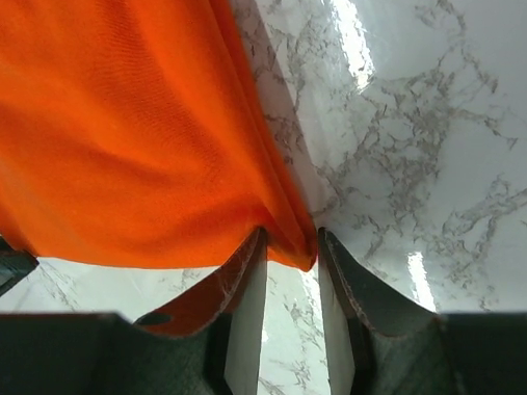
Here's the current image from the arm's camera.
- How far ahead along the tool axis is the orange cloth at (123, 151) from the TCP? Use a full sentence.
- Looking down the gripper's axis, the fingertips are behind the orange cloth by 0.029 metres.
- Estimate how far the orange cloth sits to the left or right of the gripper tips. Use a full sentence.
- Compared with the fingertips, the orange cloth sits off to the side by 0.064 metres to the left.
